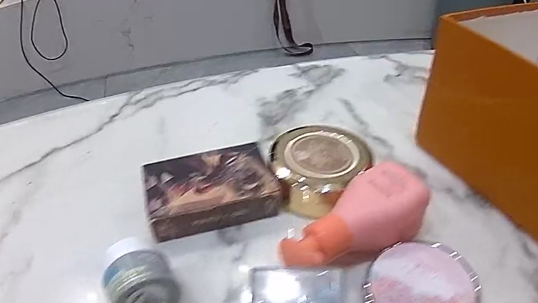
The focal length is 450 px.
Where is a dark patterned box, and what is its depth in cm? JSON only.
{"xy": [213, 192], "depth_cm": 29.0}
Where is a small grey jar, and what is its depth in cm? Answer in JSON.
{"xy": [139, 285], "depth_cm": 22.1}
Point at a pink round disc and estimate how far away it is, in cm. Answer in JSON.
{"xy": [423, 288], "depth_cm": 25.0}
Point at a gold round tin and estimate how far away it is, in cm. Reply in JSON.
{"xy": [321, 159], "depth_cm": 30.8}
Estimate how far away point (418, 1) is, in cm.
136.2
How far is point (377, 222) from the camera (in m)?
0.261
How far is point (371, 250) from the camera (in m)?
0.274
